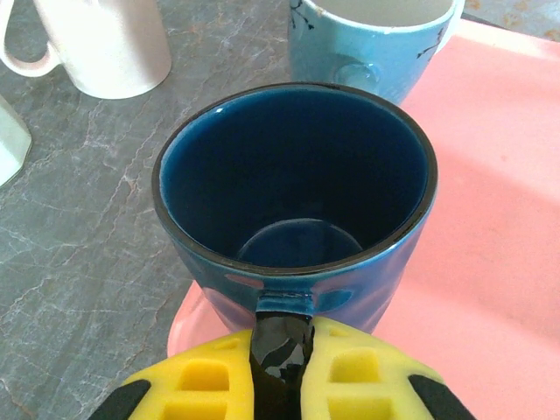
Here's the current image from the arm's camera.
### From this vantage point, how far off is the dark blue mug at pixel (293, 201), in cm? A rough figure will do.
Estimated at 17cm.

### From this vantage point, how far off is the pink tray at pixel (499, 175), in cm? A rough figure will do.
Estimated at 24cm.

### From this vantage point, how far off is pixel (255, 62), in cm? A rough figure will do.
Estimated at 30cm.

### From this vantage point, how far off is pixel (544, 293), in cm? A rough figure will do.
Estimated at 20cm.

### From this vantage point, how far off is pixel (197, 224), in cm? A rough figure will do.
Estimated at 14cm.

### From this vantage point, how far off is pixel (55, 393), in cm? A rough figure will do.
Estimated at 16cm.

